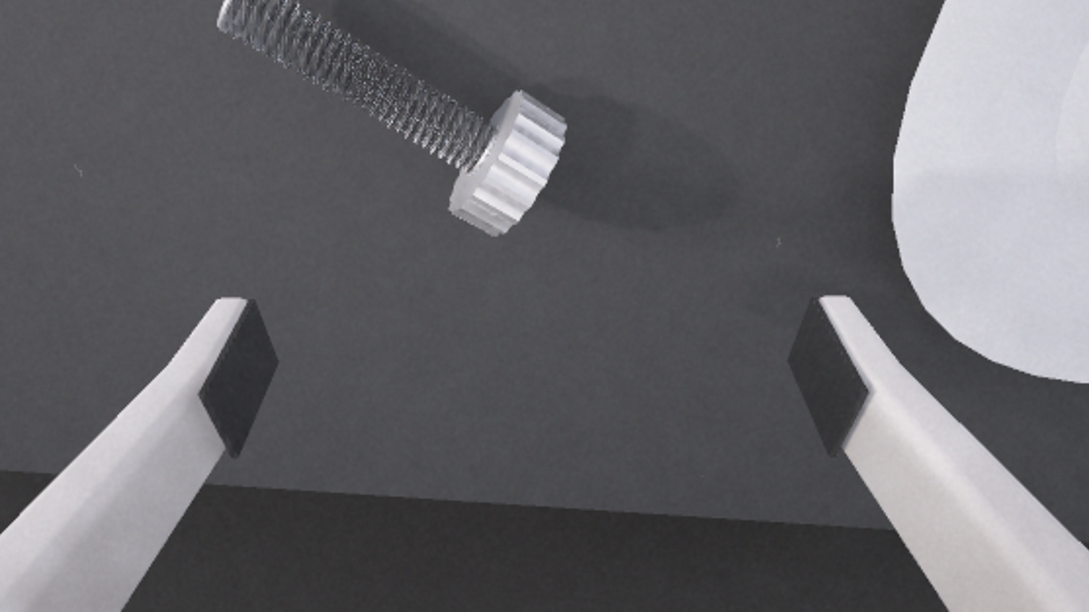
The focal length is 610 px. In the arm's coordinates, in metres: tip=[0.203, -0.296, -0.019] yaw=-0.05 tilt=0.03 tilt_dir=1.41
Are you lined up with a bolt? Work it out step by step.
Bolt: pixel (483, 151)
Spot straight below the gripper: (530, 156)
Offset right in the picture: about -0.013 m
Offset up in the picture: about 0.014 m
Picture right, in the arm's axes = (cos(yaw), sin(yaw)) = (cos(-0.05), sin(-0.05)) = (0.999, -0.050)
Picture up, in the arm's axes = (-sin(yaw), cos(yaw)) = (0.050, 0.999)
Move = offset right * picture right + offset up * picture up = -0.013 * (0.999, -0.050) + 0.014 * (0.050, 0.999) = (-0.012, 0.015) m
Target = tip + move = (0.203, -0.296) + (-0.012, 0.015) = (0.191, -0.281) m
Length of the move = sqrt((-0.012)^2 + 0.015^2) = 0.019 m
Lined up (within 0.02 m)? 0.019 < 0.02, so yes
